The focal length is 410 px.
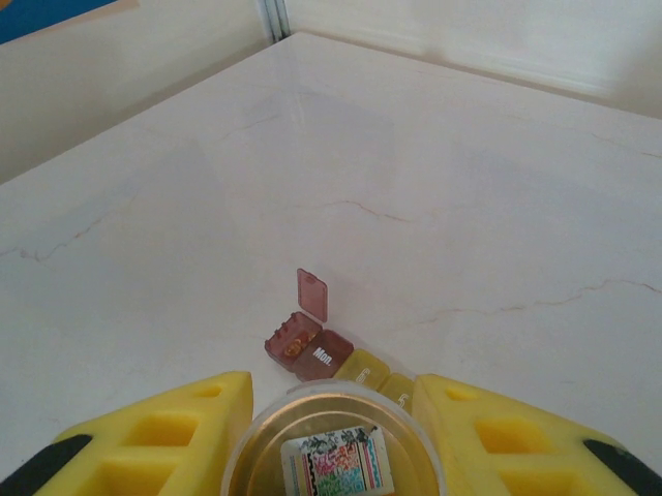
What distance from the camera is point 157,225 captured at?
431 millimetres

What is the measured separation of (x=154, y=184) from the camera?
48.5cm

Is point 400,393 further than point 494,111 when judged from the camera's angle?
No

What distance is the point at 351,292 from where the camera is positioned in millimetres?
336

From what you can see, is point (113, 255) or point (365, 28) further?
point (365, 28)

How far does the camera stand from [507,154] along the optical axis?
427 millimetres

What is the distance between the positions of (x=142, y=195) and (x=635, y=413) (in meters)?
0.491

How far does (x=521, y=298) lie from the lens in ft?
1.016

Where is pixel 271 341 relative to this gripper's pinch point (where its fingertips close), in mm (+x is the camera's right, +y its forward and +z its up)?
(-42, 197, -33)

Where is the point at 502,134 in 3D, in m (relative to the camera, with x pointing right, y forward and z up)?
(0.193, 0.450, 0.126)

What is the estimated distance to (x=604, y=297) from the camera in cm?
30.0

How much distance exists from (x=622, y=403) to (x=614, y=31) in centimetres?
39.2

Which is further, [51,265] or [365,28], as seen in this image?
[365,28]

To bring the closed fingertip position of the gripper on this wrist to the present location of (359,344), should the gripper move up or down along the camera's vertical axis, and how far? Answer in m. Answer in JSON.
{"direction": "down", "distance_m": 0.038}

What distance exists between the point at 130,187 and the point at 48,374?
0.240 meters

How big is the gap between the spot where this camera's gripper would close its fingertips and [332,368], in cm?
18.0

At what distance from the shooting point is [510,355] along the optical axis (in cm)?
28.0

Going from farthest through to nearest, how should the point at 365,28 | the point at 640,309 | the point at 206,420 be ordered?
the point at 365,28 → the point at 640,309 → the point at 206,420

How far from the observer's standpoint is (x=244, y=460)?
0.236 ft

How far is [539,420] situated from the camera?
2.74 inches

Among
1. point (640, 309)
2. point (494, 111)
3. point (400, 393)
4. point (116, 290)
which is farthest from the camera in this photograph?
point (494, 111)

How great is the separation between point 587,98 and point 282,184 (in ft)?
1.243

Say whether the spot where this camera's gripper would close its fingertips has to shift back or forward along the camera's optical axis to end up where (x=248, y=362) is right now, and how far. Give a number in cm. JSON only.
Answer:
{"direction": "forward", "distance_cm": 21.2}

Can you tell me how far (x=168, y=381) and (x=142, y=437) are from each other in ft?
0.853

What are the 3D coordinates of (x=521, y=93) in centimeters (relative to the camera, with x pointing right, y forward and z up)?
(23.8, 49.9, 19.1)

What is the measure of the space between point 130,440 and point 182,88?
2.527 feet

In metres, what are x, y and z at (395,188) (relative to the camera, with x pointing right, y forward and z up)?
(0.068, 0.416, 0.061)
